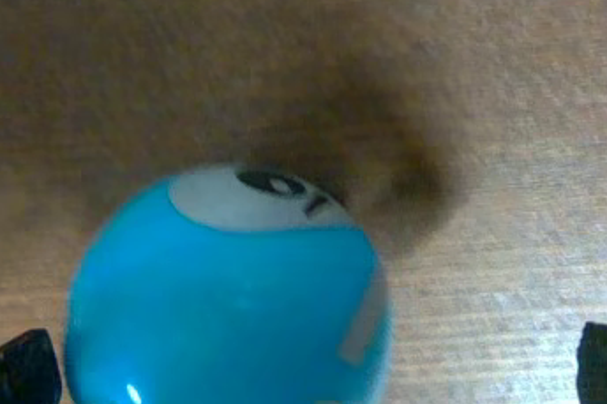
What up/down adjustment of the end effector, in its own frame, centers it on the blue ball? up: 0.8 centimetres
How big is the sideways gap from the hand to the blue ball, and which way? left: 1.1 centimetres
